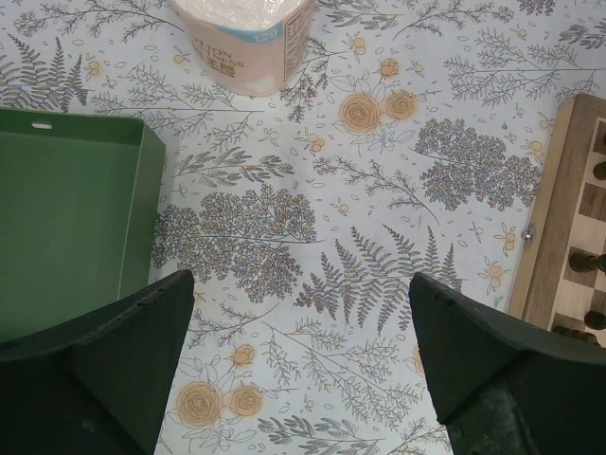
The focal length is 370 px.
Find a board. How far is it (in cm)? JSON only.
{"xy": [552, 296], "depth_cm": 32.3}
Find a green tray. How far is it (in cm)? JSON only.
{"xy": [80, 175], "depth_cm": 32.9}
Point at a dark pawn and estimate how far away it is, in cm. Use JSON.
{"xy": [581, 263], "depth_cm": 31.9}
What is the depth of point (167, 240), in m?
0.331
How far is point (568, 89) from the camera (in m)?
0.368
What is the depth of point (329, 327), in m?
0.333
